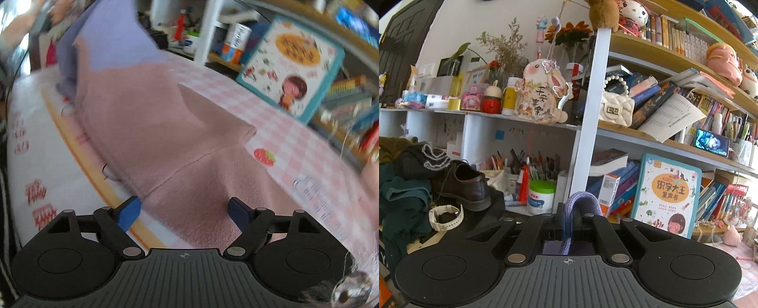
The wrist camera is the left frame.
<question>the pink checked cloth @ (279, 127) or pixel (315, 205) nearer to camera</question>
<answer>Pixel (315, 205)</answer>
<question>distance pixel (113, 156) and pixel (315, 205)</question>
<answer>Approx. 0.257 metres</answer>
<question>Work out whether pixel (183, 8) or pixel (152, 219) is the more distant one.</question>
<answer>Pixel (183, 8)</answer>
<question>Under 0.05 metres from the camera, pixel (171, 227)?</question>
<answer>No</answer>
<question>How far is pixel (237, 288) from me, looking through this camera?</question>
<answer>Approx. 0.038 metres</answer>
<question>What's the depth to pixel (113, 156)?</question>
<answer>Approx. 0.157 metres</answer>
